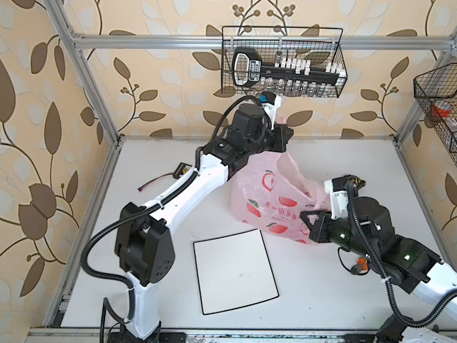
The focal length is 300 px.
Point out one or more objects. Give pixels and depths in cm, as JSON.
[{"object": "red-capped item in basket", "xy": [442, 111], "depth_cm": 90.4}, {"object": "black tool set in basket", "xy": [282, 76], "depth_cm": 86.7}]
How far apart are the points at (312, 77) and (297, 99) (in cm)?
29.7
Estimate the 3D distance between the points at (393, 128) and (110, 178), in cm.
114.7
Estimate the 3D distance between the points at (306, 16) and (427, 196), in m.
0.77
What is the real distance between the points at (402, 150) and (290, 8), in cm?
76.3
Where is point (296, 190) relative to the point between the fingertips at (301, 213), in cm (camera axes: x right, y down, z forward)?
-0.2, -5.3, 5.4
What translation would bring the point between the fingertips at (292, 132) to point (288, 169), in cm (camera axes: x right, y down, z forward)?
-0.4, 10.2, 4.2
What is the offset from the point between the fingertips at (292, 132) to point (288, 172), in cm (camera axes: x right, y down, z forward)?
-0.5, 11.1, 4.2
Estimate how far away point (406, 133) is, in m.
1.21
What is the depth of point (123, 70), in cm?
103.5
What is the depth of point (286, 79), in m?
0.88
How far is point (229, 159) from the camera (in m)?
0.60
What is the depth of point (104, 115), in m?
1.16
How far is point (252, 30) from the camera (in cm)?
92.5
